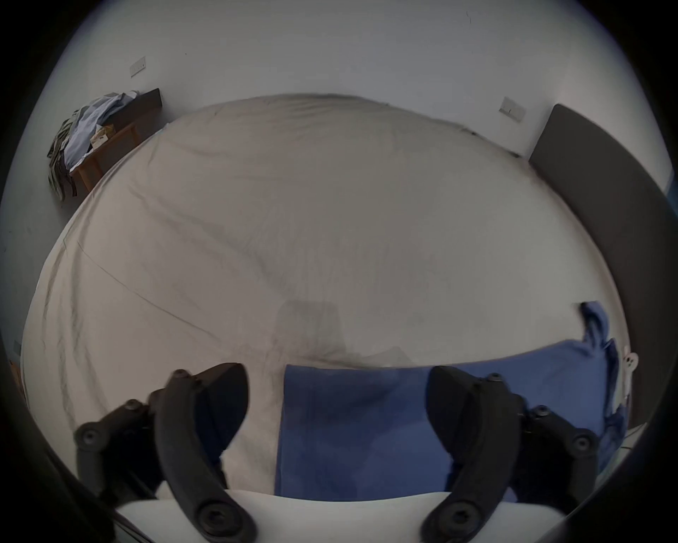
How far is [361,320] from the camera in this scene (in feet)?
0.509

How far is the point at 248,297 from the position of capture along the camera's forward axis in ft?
0.512

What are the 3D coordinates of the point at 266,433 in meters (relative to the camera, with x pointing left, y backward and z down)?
(0.049, -0.101, 0.108)

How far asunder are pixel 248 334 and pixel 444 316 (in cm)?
16.6

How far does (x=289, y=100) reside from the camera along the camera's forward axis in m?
0.614

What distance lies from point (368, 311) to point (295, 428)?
104mm

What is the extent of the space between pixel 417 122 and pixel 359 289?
0.763 metres

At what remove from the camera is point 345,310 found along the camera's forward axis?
0.159 m

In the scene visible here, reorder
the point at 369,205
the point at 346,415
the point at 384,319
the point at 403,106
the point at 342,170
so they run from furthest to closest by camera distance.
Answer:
1. the point at 403,106
2. the point at 342,170
3. the point at 369,205
4. the point at 384,319
5. the point at 346,415

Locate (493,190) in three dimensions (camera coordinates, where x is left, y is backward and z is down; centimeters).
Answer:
(-34.4, -33.7, -18.4)

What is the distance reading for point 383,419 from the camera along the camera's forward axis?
0.374ft

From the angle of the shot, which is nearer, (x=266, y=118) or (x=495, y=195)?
(x=495, y=195)

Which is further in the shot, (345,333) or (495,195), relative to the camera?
(495,195)

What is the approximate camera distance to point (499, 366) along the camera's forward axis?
136mm

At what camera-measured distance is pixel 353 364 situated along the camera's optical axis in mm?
135

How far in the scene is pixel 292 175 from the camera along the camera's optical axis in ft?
0.857

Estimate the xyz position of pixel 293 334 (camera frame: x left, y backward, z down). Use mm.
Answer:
(34, -144, 46)

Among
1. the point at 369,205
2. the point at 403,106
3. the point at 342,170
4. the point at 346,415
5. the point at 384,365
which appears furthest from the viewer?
the point at 403,106

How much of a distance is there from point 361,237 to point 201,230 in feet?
0.592

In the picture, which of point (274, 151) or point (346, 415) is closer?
point (346, 415)

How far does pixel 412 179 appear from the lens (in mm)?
291

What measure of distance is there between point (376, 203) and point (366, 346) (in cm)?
17.3

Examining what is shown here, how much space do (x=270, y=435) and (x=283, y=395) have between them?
0.103ft
